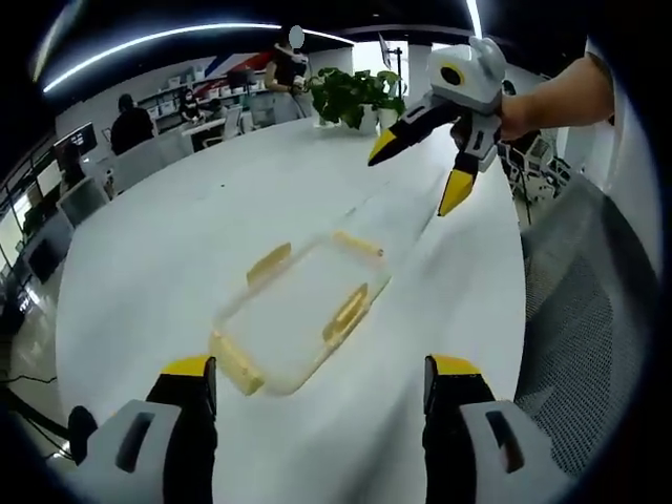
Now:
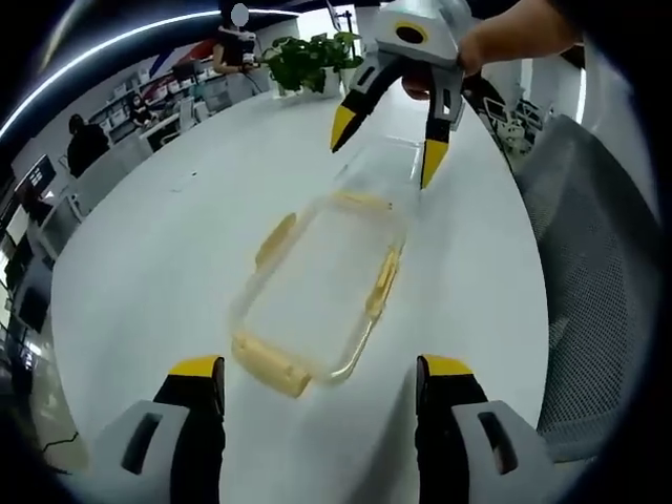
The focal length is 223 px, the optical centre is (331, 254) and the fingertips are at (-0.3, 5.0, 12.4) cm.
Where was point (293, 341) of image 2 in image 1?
[258, 348]
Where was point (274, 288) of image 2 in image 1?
[258, 305]
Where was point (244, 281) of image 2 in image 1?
[232, 293]
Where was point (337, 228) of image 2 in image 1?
[328, 264]
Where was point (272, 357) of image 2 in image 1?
[236, 357]
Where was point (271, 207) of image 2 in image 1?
[277, 233]
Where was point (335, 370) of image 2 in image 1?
[285, 381]
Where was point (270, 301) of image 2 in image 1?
[250, 313]
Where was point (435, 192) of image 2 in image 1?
[428, 247]
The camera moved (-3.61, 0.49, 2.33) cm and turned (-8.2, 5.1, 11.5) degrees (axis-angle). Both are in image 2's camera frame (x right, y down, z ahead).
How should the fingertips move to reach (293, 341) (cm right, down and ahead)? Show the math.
Match in image 1: (258, 348)
Lens distortion: too large to triangulate
Depth ≈ 16.1 cm
Right of the camera ≈ -2.9 cm
Down from the camera ≈ 6.7 cm
Offset = (right, down, depth) - fingertips = (-2.9, 6.7, 16.1) - (-0.3, 5.0, 12.4) = (-2.6, 1.7, 3.7) cm
Is that point where the fingertips would close? no
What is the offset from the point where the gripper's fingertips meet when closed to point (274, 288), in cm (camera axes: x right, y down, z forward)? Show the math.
Match in image 1: (258, 305)
Lens distortion: too large to triangulate
Depth ≈ 19.3 cm
Right of the camera ≈ -5.1 cm
Down from the camera ≈ 3.0 cm
Offset = (right, down, depth) - fingertips = (-5.1, 3.0, 19.3) - (-0.3, 5.0, 12.4) = (-4.8, -2.0, 6.9) cm
Is that point where the fingertips would close? no
